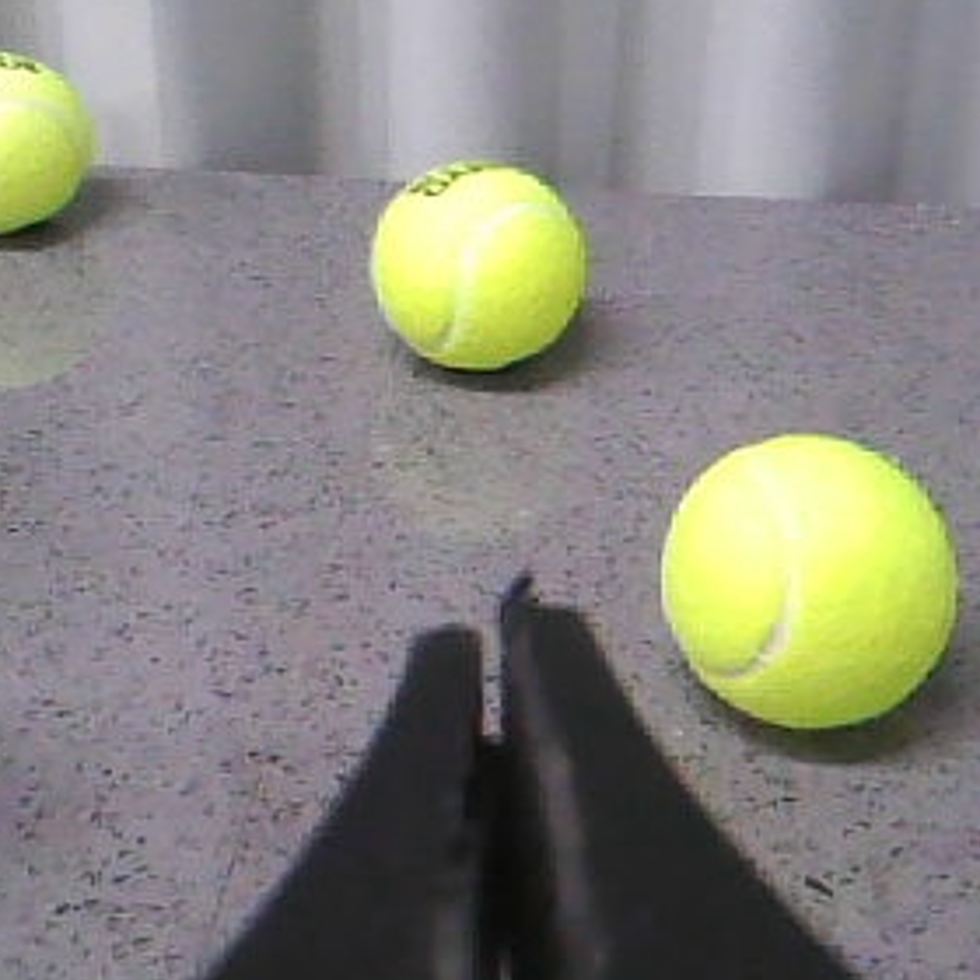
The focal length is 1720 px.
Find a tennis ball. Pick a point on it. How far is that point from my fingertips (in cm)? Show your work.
Where the fingertips would meet: pixel (516, 747), depth ≈ 11.7 cm
Tennis ball: pixel (806, 551), depth ≈ 37.4 cm
Forward = object depth − fingertip depth = 37.4 − 11.7 = 25.7 cm
Right of the fingertips ≈ 7.0 cm
Down from the fingertips ≈ 2.8 cm
Total distance = √(forward² + right² + down²) = √(25.7² + 7.0² + 2.8²) = 26.8 cm
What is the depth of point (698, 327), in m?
0.584
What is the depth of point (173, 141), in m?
0.695
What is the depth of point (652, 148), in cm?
71.5
